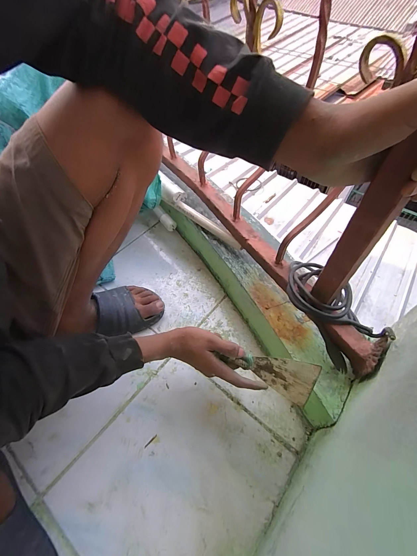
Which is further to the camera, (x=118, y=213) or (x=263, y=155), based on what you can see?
(x=118, y=213)

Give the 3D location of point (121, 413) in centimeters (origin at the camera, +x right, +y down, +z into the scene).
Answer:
(-15.7, 24.4, 46.9)

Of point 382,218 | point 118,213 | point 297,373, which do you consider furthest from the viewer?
point 297,373

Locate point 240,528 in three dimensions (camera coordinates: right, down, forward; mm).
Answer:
(47, 368, 382)

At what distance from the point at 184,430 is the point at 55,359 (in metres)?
0.26

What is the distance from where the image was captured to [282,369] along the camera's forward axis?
1.315 feet

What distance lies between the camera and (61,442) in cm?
44.7

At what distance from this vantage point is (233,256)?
21.64 inches

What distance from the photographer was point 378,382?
320mm

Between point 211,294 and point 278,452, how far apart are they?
1.076 feet

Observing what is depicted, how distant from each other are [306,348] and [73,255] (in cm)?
38.1

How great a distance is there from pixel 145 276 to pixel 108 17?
494 mm

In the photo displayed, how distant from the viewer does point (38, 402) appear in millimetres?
303

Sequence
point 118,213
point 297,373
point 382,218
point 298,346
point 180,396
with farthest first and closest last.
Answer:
point 180,396, point 298,346, point 297,373, point 118,213, point 382,218

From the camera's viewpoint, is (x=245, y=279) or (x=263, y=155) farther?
(x=245, y=279)

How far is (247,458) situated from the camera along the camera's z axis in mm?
430

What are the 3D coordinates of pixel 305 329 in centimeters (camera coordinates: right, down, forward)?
(16.8, 8.9, 45.3)

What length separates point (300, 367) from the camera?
1.260 feet

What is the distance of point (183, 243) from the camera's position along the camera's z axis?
28.06 inches

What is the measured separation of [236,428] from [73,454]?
276 mm

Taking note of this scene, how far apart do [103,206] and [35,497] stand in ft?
1.50

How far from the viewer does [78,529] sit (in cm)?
38.1
